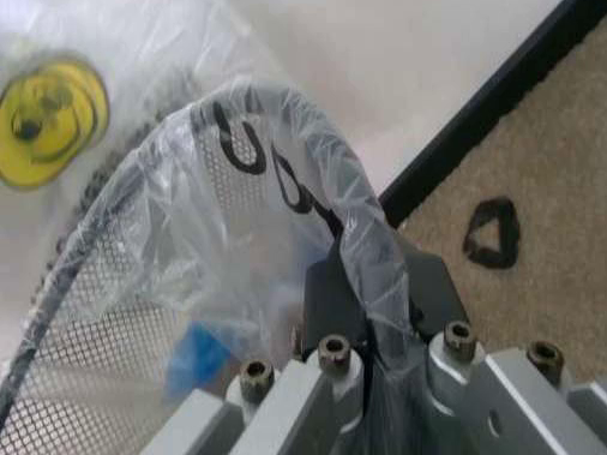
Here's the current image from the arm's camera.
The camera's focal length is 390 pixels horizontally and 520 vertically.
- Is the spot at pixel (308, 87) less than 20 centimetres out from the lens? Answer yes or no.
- no
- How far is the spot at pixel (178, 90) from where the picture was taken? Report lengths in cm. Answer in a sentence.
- The camera sees the spot at pixel (178, 90) at a depth of 29.8 centimetres.
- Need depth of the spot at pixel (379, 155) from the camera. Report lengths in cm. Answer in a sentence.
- From the lens, the spot at pixel (379, 155) is about 45.3 centimetres away.
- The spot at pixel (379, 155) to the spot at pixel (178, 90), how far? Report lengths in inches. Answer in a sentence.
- Measured point to point, the spot at pixel (379, 155) and the spot at pixel (178, 90) are 9.4 inches apart.
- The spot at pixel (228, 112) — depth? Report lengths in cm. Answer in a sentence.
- In camera coordinates, the spot at pixel (228, 112) has a depth of 15.8 centimetres.
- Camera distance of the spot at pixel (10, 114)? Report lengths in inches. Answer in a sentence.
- From where the picture was taken, the spot at pixel (10, 114) is about 12.9 inches away.
